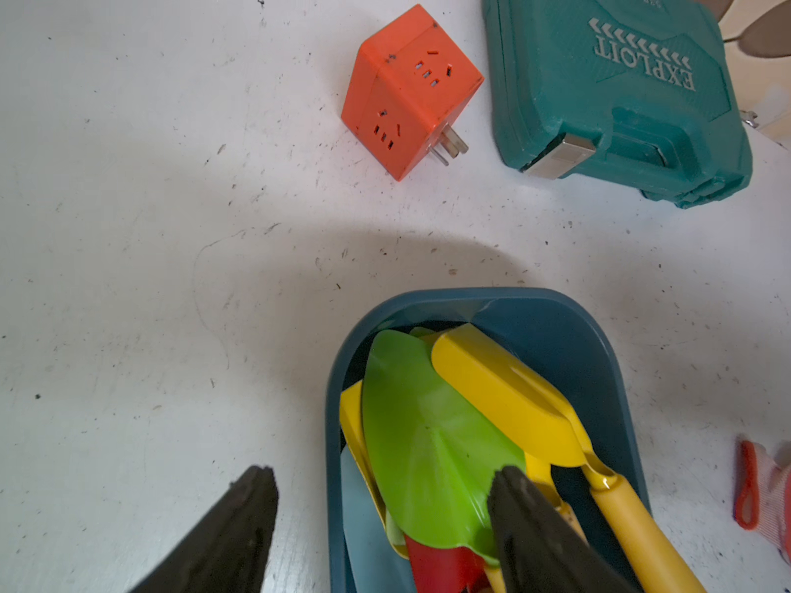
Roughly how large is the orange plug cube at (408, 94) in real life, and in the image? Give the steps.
True size: about 8.2 cm
Edge pixels: (364, 42), (453, 146)
Size in pixels = sqrt((453 - 364)^2 + (146 - 42)^2) = 137 px
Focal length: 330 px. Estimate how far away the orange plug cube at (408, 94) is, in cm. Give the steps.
Distance = focal length * true size / size in pixels = 330 * 8.2 / 137 = 19.8 cm
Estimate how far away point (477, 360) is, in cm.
16.7
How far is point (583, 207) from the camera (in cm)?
29.9
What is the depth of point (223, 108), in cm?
21.0
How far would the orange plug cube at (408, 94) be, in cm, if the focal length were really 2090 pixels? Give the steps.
Distance = focal length * true size / size in pixels = 2090 * 8.2 / 137 = 125.1 cm
